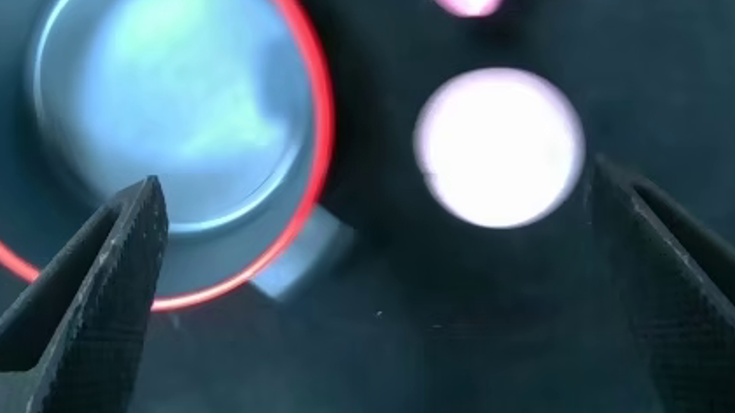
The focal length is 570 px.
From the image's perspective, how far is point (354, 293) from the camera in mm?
292

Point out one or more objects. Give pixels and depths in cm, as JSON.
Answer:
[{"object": "pot", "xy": [121, 102], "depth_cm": 25.4}]

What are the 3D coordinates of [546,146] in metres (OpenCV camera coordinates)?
(0.072, -0.024, 0.233)

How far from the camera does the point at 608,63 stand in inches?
10.21

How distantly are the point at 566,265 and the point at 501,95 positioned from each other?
0.351 ft

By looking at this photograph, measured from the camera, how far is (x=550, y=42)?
25.5 centimetres

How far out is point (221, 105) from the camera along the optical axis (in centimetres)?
25.8

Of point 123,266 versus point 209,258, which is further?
point 209,258

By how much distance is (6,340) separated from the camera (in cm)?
7.5

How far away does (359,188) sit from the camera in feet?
0.899

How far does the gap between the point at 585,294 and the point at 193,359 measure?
208 millimetres

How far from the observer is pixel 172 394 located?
30.2 cm

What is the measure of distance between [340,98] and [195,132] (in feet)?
0.229

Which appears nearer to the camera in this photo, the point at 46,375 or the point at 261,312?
the point at 46,375

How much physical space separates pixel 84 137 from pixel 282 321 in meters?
0.133

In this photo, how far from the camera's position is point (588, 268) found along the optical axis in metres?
0.294

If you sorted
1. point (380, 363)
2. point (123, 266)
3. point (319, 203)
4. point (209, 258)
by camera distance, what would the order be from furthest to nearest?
point (380, 363), point (319, 203), point (209, 258), point (123, 266)

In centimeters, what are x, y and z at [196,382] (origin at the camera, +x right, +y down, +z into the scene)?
(-9.3, 9.6, 30.1)
